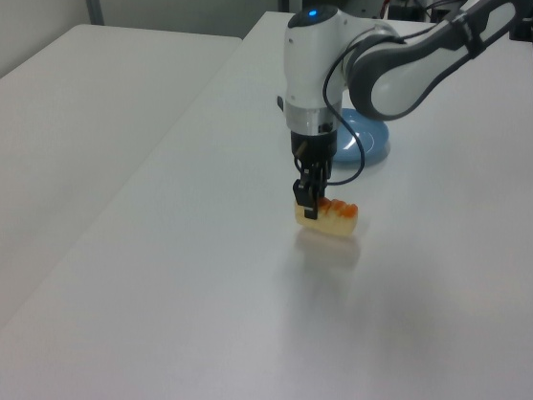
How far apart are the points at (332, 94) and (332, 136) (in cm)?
7.7
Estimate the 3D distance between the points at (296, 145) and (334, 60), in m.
0.16
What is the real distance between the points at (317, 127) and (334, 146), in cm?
6.3
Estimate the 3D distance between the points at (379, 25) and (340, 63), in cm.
7.8
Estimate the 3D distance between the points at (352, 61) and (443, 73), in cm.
11.9
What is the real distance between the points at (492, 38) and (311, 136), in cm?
29.6
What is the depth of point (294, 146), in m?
0.93
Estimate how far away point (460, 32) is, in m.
0.73
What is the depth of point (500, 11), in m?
0.73
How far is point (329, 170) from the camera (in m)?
1.02
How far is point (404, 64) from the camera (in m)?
0.74
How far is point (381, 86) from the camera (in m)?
0.75
